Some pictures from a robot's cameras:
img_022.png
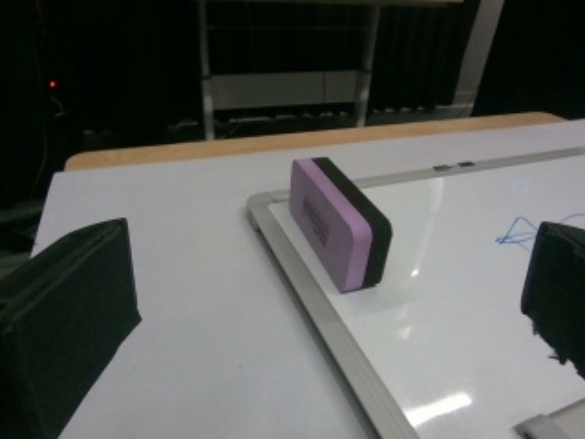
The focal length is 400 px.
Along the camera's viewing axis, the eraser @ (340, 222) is 25 centimetres out.
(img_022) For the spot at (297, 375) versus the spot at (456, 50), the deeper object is the spot at (456, 50).
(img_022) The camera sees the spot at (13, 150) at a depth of 128 centimetres.
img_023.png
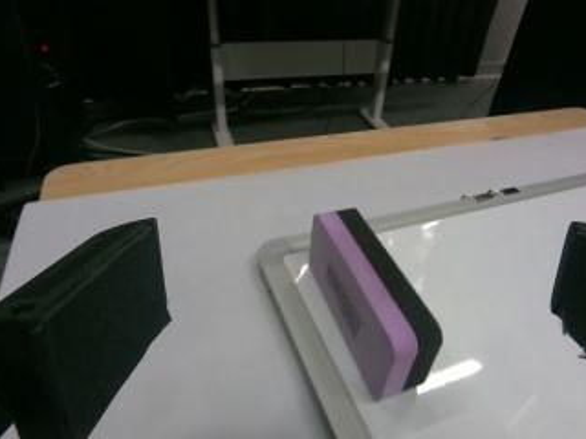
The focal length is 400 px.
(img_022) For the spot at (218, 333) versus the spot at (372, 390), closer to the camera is the spot at (372, 390).
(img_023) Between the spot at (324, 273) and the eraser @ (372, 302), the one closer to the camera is the eraser @ (372, 302).
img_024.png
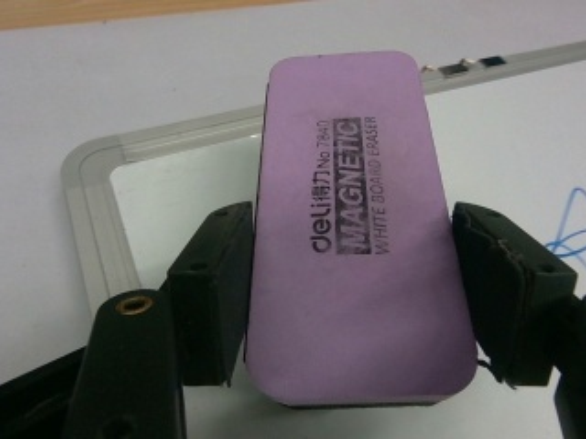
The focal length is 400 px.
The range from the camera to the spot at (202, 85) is 22 centimetres.
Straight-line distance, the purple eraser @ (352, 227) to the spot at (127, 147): 12 centimetres.
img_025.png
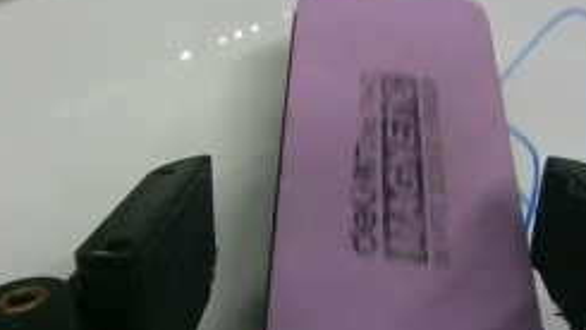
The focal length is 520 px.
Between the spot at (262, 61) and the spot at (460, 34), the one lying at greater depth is the spot at (262, 61).
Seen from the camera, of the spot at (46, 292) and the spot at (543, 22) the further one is the spot at (543, 22).
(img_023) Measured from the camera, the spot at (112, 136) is 181 centimetres away.
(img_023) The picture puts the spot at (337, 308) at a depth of 24 centimetres.
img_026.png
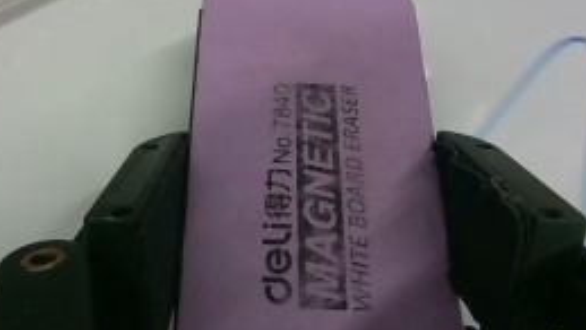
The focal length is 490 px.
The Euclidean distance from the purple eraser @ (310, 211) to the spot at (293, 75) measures 3 centimetres.
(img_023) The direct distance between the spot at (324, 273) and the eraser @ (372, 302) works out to 6 centimetres.
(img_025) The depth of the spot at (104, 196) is 14 centimetres.
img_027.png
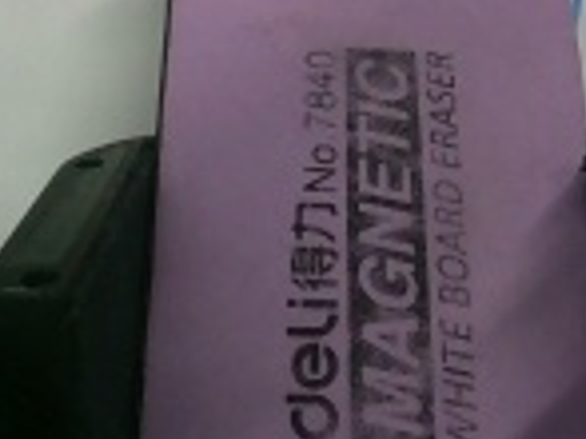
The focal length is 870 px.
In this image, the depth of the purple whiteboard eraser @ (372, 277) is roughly 8 centimetres.
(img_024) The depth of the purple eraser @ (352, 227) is 10 centimetres.
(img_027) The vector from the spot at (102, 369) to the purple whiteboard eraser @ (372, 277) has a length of 3 centimetres.
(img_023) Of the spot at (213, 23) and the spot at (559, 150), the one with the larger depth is the spot at (213, 23).
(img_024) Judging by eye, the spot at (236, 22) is 26 centimetres from the camera.
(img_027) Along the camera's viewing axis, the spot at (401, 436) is 8 centimetres out.
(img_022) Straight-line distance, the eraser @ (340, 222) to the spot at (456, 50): 257 centimetres.
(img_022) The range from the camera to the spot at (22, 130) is 127 centimetres.
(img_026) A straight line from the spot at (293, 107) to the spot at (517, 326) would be 5 centimetres long.
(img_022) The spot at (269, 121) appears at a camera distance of 218 centimetres.
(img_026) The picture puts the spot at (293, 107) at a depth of 9 centimetres.
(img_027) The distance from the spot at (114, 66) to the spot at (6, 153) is 2 centimetres.
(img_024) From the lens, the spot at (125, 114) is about 20 centimetres away.
